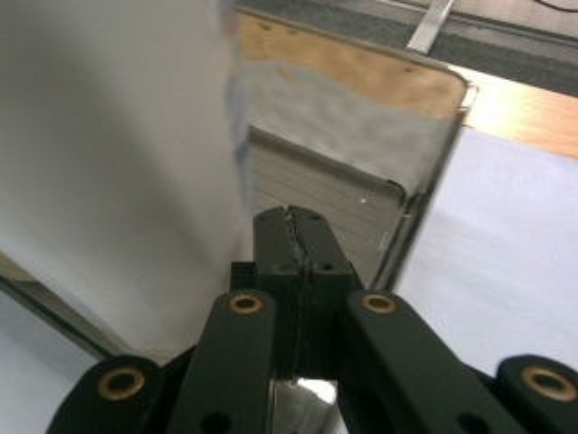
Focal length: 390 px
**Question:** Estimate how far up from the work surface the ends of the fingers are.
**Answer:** 3.1 inches

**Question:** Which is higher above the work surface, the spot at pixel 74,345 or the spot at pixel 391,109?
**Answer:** the spot at pixel 391,109

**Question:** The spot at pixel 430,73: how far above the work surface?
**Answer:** 2.7 inches

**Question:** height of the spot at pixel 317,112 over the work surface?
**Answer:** 1.2 inches

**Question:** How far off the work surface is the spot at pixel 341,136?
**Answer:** 0.8 inches

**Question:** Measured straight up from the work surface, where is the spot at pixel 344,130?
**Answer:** 1.0 inches

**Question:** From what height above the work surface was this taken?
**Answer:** 7.1 inches

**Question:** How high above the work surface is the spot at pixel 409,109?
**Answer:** 2.0 inches

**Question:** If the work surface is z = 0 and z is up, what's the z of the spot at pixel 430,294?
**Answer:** 0.0 inches

